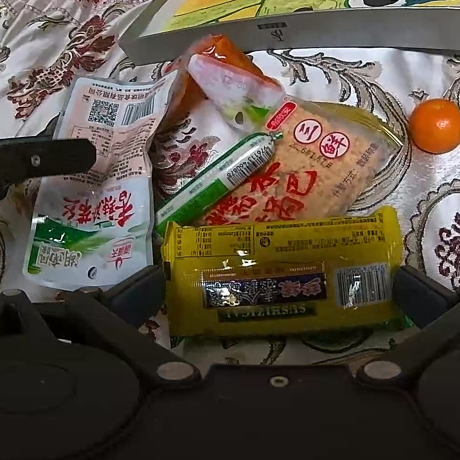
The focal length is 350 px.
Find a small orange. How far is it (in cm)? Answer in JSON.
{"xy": [438, 125], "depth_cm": 18.4}
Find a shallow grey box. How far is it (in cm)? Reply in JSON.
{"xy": [323, 36], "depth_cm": 24.0}
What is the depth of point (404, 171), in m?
0.19
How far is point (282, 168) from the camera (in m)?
0.19
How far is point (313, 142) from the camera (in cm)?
19.3
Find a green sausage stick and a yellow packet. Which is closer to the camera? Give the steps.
Green sausage stick: at (218, 180), depth: about 19.0 cm
Yellow packet: at (280, 260), depth: about 14.8 cm
Depths: 14.8 < 19.0
Answer: yellow packet
